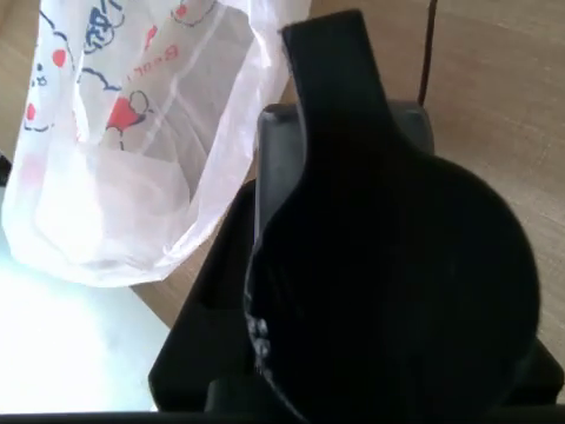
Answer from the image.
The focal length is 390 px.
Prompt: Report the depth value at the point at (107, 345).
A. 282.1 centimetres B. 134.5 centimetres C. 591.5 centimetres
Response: B. 134.5 centimetres

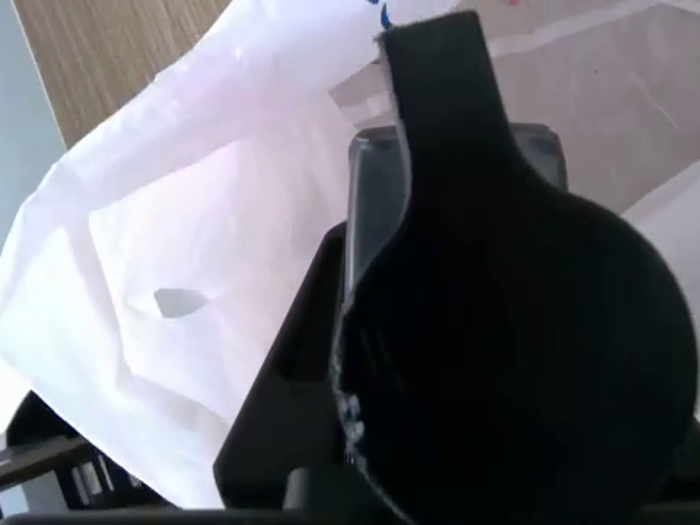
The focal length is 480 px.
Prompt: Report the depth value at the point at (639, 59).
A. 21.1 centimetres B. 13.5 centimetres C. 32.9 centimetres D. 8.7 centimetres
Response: A. 21.1 centimetres

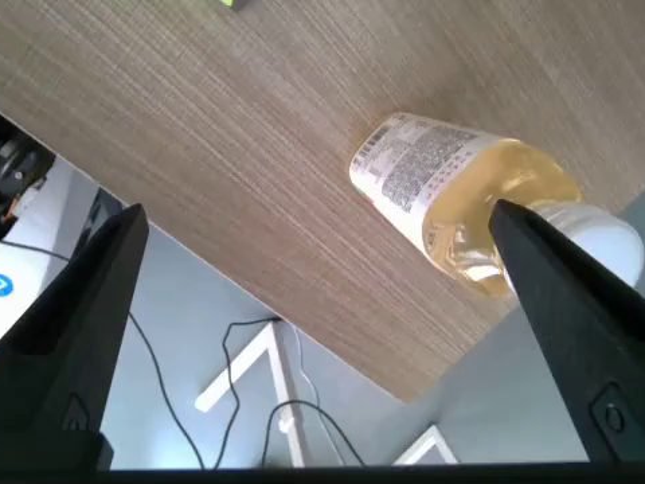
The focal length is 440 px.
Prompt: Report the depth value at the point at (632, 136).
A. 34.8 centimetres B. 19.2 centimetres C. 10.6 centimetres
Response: A. 34.8 centimetres

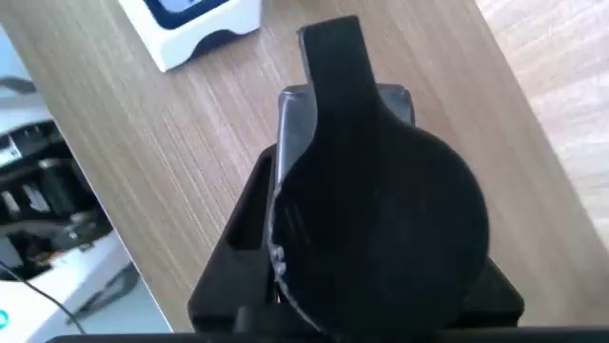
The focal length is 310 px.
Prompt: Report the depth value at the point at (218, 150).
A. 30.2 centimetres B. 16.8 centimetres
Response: A. 30.2 centimetres

